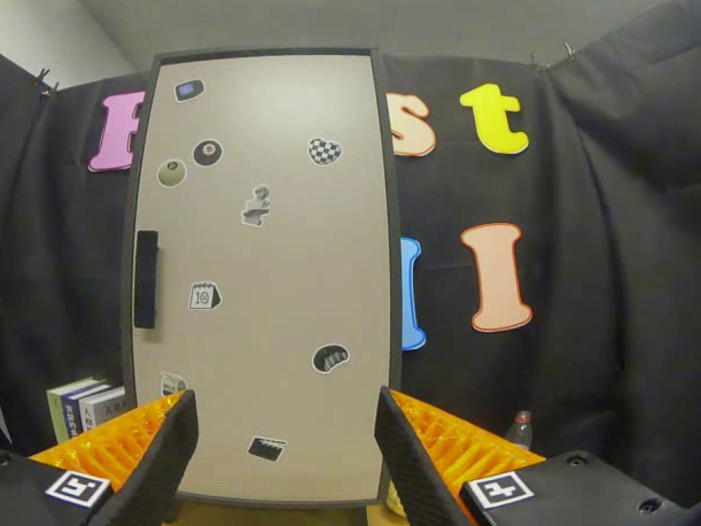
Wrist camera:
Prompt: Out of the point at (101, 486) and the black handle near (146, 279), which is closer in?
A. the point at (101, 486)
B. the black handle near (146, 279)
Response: A

